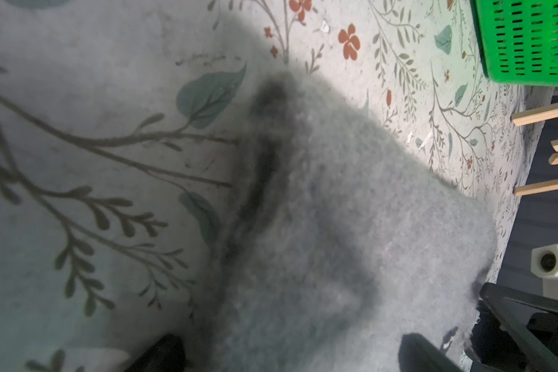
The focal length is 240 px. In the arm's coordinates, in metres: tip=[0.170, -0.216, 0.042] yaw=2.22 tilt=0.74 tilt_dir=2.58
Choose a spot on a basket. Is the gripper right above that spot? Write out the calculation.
Basket: pixel (553, 40)
Going straight down, the gripper lands at: (249, 308)
Gap right in the image: about 0.249 m
Gap up in the image: about 0.149 m
Image right, in the arm's axes = (cos(yaw), sin(yaw)) = (cos(2.22), sin(2.22)) = (-0.605, 0.797)
Image up, in the arm's axes = (-sin(yaw), cos(yaw)) = (-0.797, -0.605)
Move = gap right * image right + gap up * image up = 0.249 * (-0.605, 0.797) + 0.149 * (-0.797, -0.605) = (-0.269, 0.108) m
Goal = tip + move = (0.170, -0.216) + (-0.269, 0.108) = (-0.099, -0.108) m
Distance to move = sqrt((-0.269)^2 + 0.108^2) = 0.290 m
Lined up (within 0.02 m)? 0.290 >= 0.02, so no
